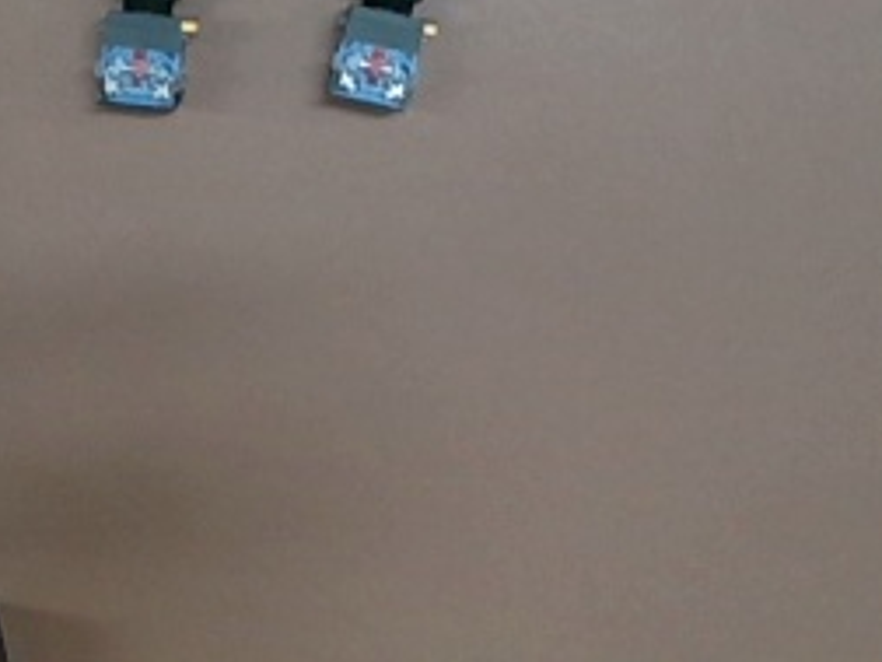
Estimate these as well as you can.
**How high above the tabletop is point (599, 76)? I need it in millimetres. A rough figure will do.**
0

